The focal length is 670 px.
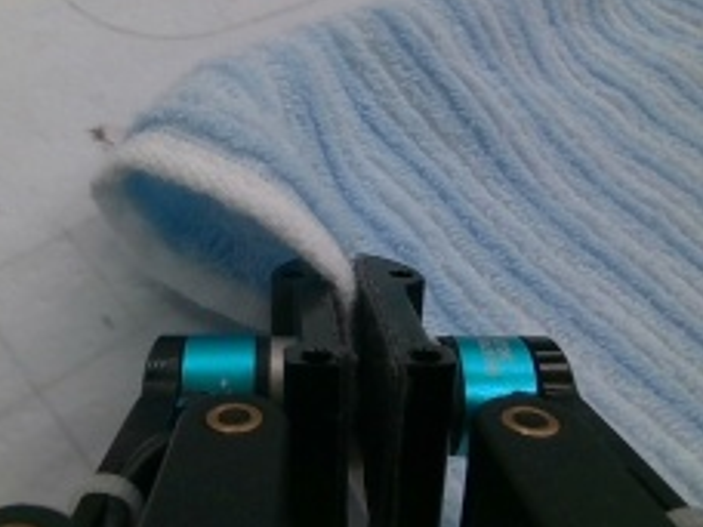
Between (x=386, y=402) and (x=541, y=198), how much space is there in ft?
0.32

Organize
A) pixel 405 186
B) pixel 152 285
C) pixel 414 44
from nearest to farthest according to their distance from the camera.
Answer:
pixel 152 285 → pixel 405 186 → pixel 414 44

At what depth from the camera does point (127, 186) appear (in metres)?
0.10

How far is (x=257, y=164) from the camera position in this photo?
0.340ft

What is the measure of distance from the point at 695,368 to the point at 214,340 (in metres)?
0.11

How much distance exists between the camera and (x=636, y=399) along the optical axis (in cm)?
13.8

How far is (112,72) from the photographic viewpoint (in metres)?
0.15

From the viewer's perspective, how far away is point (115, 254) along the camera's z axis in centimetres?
10.7

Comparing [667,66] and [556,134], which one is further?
[667,66]

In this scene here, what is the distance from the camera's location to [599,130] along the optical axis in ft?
0.61

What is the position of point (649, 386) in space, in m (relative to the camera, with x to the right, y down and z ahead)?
(0.059, 0.025, 0.141)

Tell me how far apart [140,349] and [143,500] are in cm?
4.8

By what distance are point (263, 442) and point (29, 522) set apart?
23 mm

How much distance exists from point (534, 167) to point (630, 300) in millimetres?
39

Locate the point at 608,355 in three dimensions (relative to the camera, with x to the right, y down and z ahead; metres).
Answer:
(0.051, 0.019, 0.140)

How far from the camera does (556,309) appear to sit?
136 millimetres

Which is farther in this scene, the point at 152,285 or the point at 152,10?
the point at 152,10

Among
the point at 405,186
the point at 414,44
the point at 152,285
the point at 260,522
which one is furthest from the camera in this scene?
the point at 414,44

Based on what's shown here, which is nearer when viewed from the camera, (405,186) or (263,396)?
(263,396)

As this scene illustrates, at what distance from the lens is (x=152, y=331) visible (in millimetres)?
111

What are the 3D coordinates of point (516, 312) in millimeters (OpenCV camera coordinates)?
(30, 9, 128)

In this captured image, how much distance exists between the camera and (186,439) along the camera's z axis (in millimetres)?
66

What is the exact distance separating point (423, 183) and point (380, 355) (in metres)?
0.08
